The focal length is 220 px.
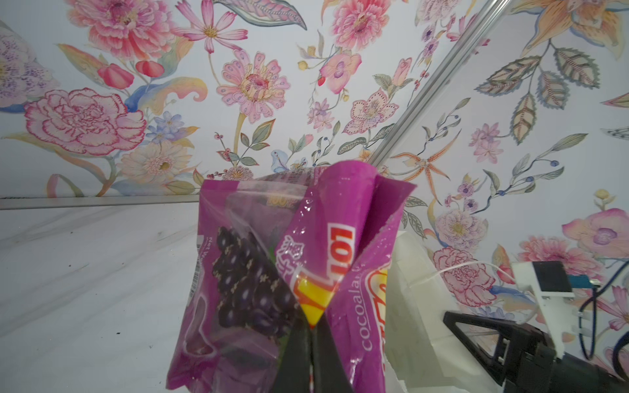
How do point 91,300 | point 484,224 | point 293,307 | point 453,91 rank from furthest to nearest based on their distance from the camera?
point 453,91 > point 484,224 > point 91,300 > point 293,307

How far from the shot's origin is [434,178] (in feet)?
2.167

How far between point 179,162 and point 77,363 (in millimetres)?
358

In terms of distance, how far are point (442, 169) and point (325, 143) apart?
1.145ft

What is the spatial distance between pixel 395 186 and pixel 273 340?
79mm

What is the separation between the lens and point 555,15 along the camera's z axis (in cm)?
45.7

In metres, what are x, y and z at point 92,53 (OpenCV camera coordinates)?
(-0.328, -0.195, 0.330)

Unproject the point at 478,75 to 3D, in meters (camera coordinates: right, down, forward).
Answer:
(0.430, -0.279, 0.566)

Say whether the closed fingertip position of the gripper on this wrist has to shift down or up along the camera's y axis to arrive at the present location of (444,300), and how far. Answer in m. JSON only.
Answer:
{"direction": "down", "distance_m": 0.099}

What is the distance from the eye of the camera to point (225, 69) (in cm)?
42.1

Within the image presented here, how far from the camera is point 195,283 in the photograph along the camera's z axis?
0.396 ft

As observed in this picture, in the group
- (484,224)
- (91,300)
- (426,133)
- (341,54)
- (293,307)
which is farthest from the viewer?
(426,133)

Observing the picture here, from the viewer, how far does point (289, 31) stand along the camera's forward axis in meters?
0.420

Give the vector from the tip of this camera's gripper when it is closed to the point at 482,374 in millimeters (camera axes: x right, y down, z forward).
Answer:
(202, 153, 166)

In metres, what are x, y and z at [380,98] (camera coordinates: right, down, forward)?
(0.196, -0.250, 0.628)

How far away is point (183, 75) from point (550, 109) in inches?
29.14

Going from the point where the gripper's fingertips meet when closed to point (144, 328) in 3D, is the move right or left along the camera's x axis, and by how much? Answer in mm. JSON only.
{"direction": "left", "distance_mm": 280}

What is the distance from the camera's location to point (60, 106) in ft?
1.174

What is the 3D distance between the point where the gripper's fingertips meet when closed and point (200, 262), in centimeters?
6.9

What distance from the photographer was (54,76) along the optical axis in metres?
0.331

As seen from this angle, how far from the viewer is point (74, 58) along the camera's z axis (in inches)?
12.82

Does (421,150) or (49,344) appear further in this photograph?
(421,150)

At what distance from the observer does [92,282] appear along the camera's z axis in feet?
1.238

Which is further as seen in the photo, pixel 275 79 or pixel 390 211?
pixel 275 79

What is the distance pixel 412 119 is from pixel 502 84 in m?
0.219

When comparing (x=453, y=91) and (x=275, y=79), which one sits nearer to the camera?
(x=275, y=79)

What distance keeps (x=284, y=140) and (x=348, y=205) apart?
0.548m
